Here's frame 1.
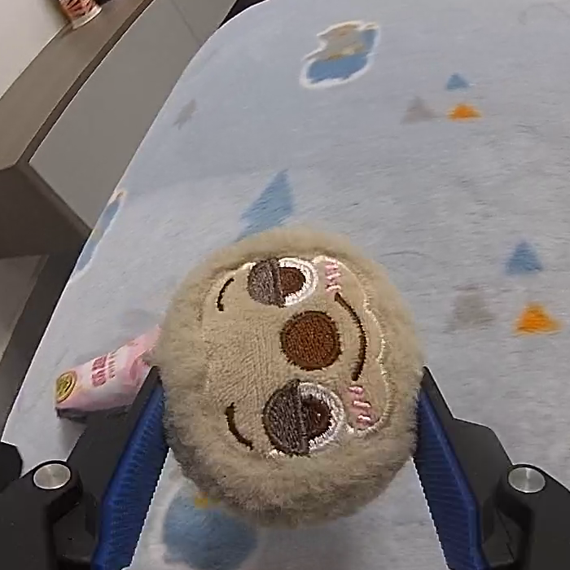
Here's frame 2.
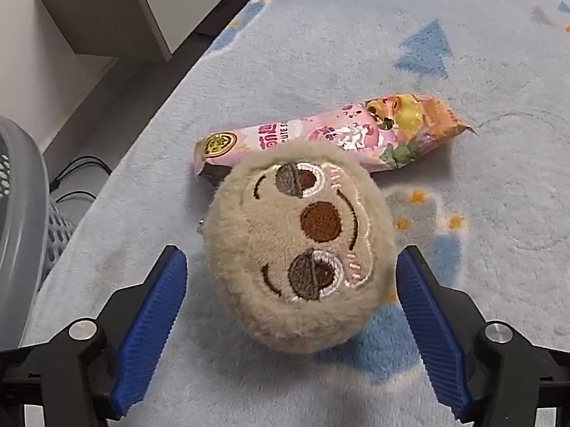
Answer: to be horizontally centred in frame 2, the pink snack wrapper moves left.
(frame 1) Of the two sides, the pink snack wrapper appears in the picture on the left.
